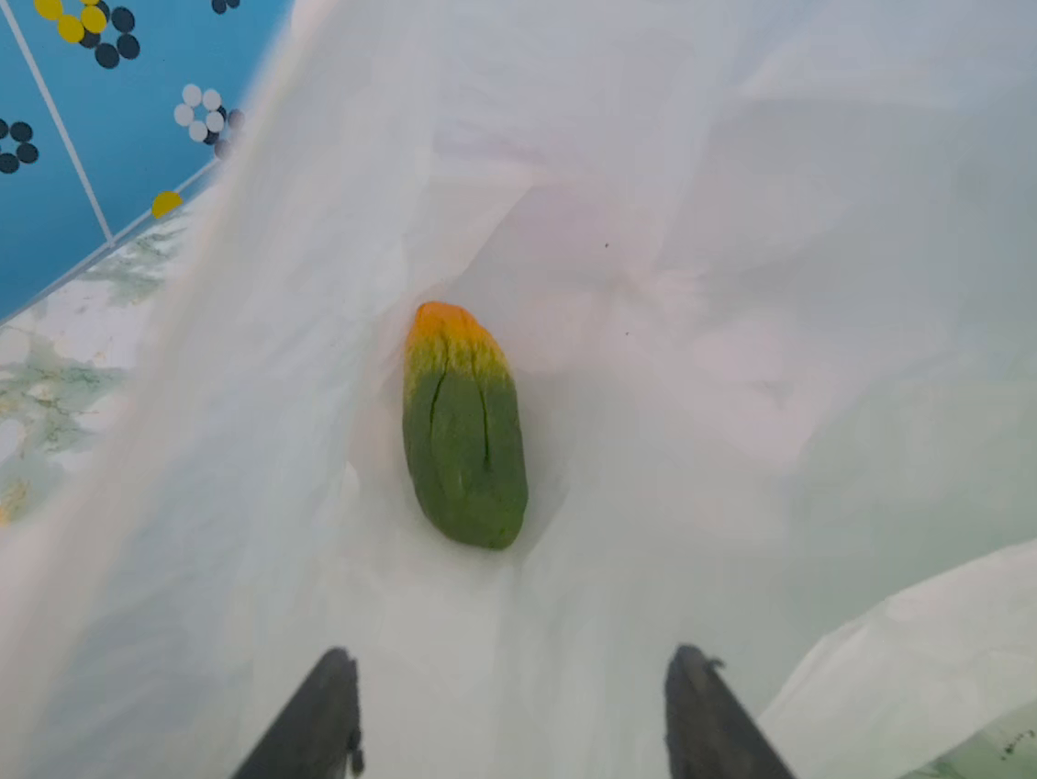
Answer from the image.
In real life, the green-orange fruit is about 4.4 inches long.
Width-wise, the green-orange fruit comes in at 2.1 inches.
The green-orange fruit appears at a camera distance of 10.3 inches.
